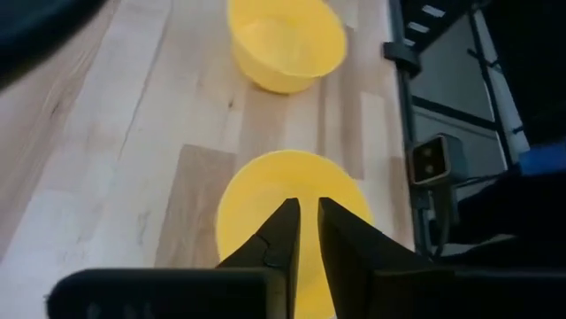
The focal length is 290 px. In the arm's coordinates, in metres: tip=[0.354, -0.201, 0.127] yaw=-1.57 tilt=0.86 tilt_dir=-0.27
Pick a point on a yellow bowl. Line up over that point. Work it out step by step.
Yellow bowl: pixel (287, 31)
Going straight down, the gripper lands at: (246, 261)
Gap right in the image ≈ 0.027 m
Gap up in the image ≈ 0.244 m
Image right, in the arm's axes = (cos(yaw), sin(yaw)) = (cos(-1.57), sin(-1.57)) = (0.001, -1.000)
Image up, in the arm's axes = (-sin(yaw), cos(yaw)) = (1.000, 0.001)
Move = gap right · image right + gap up · image up = 0.027 · (0.001, -1.000) + 0.244 · (1.000, 0.001) = (0.244, -0.027) m
Target = tip + move = (0.354, -0.201) + (0.244, -0.027) = (0.598, -0.228) m
Distance to move = √(0.244² + (-0.027)²) = 0.245 m
Lined up before the move (within 0.02 m)? 0.245 ≥ 0.02, so no
